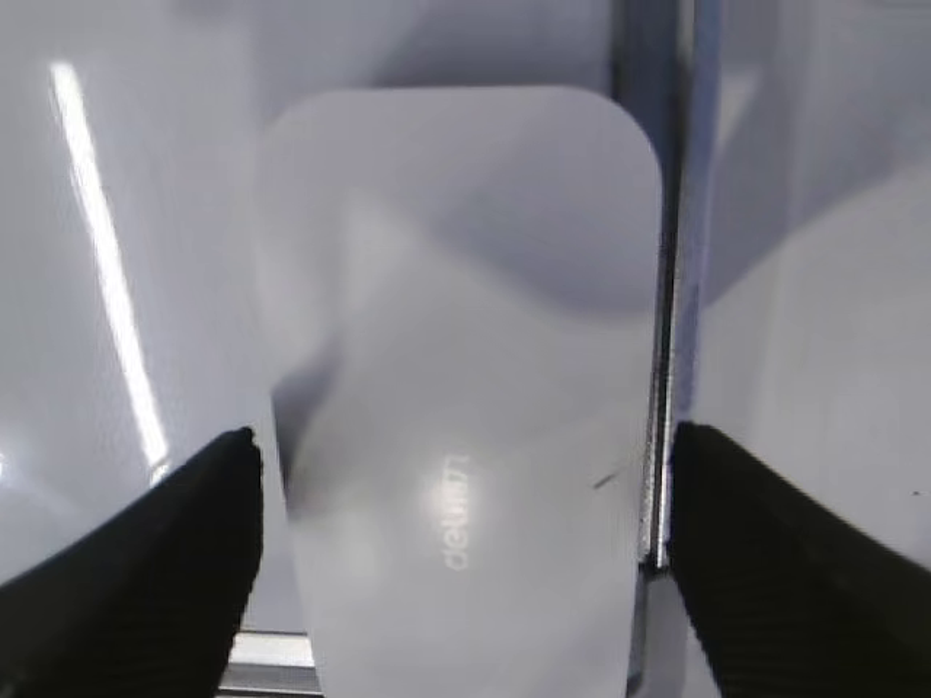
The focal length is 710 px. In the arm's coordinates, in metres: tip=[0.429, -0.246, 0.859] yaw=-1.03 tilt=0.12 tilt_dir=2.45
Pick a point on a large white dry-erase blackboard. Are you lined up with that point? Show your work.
Large white dry-erase blackboard: pixel (671, 290)
Where the gripper would land: (462, 472)
Gap right in the picture: about 0.036 m
Gap up in the picture: about 0.024 m
Picture right, in the arm's axes = (cos(yaw), sin(yaw)) = (cos(-1.03), sin(-1.03)) = (0.515, -0.857)
Picture up, in the arm's axes = (-sin(yaw), cos(yaw)) = (0.857, 0.515)
Move = gap right * picture right + gap up * picture up = 0.036 * (0.515, -0.857) + 0.024 * (0.857, 0.515) = (0.039, -0.018) m
Goal = tip + move = (0.429, -0.246) + (0.039, -0.018) = (0.468, -0.264) m
Distance to move = sqrt(0.039^2 + (-0.018)^2) = 0.043 m
Lined up (within 0.02 m)? 0.043 >= 0.02, so no
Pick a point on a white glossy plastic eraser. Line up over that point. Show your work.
White glossy plastic eraser: pixel (458, 393)
Where the gripper would land: (462, 472)
Gap right in the picture: about -0.001 m
Gap up in the picture: about 0.017 m
Picture right, in the arm's axes = (cos(yaw), sin(yaw)) = (cos(-1.03), sin(-1.03)) = (0.515, -0.857)
Picture up, in the arm's axes = (-sin(yaw), cos(yaw)) = (0.857, 0.515)
Move = gap right * picture right + gap up * picture up = -0.001 * (0.515, -0.857) + 0.017 * (0.857, 0.515) = (0.014, 0.010) m
Goal = tip + move = (0.429, -0.246) + (0.014, 0.010) = (0.443, -0.236) m
Distance to move = sqrt(0.014^2 + 0.010^2) = 0.017 m
Already lined up (within 0.02 m)? 0.017 < 0.02, so yes
